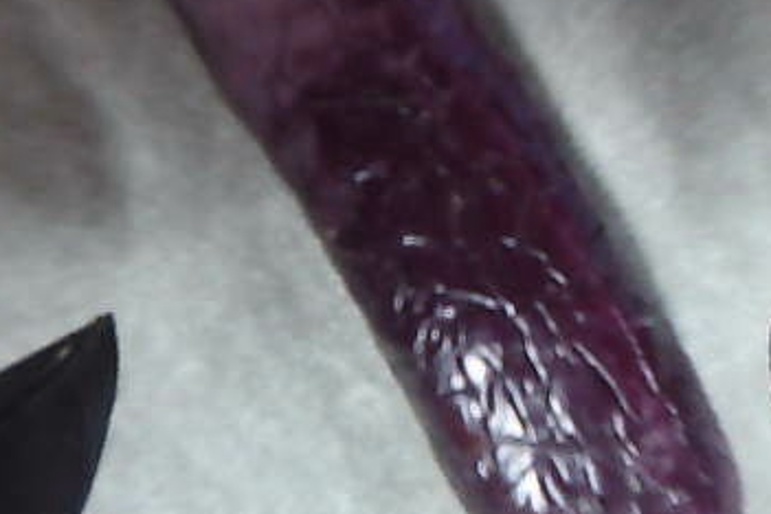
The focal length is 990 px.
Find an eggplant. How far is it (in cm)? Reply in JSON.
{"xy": [433, 255], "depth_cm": 12.5}
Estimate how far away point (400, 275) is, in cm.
12.6
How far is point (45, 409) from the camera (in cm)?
10.9
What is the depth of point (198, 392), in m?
0.157
